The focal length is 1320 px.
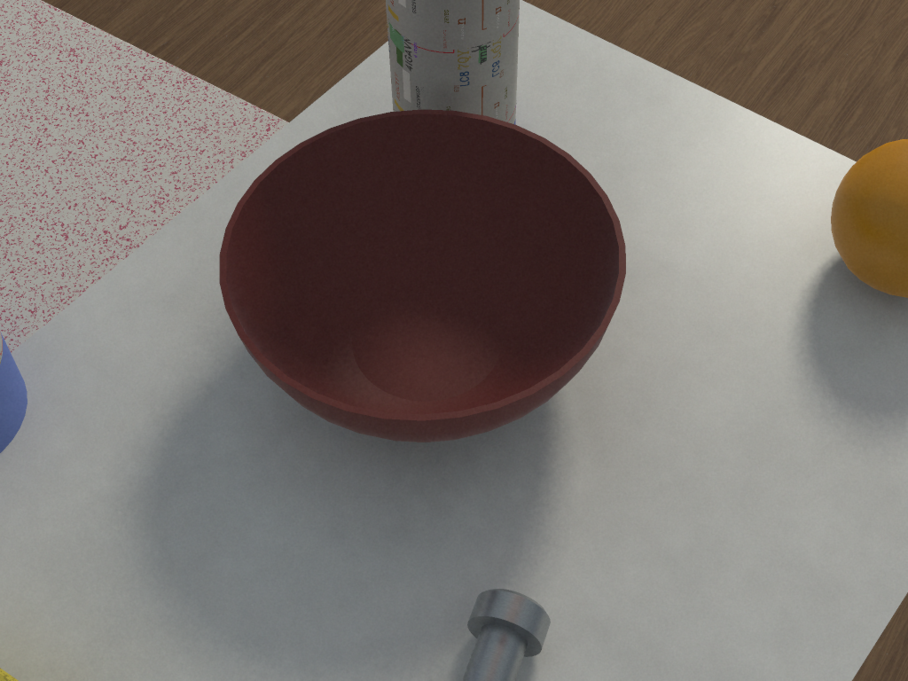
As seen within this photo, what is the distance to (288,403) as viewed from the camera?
0.610m

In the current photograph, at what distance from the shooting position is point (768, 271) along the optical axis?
653 mm

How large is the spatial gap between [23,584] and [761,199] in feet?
1.322

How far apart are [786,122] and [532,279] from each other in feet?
3.939

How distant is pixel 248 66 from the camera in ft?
5.952

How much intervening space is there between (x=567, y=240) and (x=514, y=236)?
0.031m

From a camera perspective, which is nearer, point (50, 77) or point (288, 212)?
point (288, 212)

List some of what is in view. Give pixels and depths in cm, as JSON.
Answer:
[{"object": "bowl", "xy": [423, 273], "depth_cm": 64.8}]

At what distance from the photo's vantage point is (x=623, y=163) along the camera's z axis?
0.698m

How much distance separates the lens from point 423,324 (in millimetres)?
631

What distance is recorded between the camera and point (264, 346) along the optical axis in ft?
1.910

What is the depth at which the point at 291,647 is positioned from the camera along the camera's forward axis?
537 millimetres

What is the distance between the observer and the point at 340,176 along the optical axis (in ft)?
2.079

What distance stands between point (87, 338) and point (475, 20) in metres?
0.238

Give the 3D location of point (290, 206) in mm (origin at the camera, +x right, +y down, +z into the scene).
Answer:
(-77, -63, 621)

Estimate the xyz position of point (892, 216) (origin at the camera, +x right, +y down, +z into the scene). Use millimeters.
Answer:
(198, -56, 595)

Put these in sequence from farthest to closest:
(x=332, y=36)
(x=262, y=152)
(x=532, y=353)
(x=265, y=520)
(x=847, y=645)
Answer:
1. (x=332, y=36)
2. (x=262, y=152)
3. (x=532, y=353)
4. (x=265, y=520)
5. (x=847, y=645)

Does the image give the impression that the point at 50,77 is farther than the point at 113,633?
Yes
